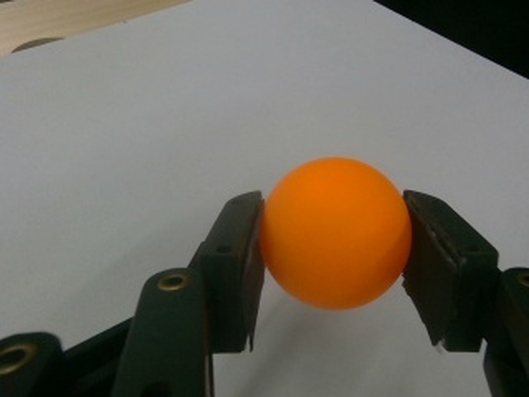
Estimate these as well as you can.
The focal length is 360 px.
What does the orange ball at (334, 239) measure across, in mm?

Roughly 33mm.

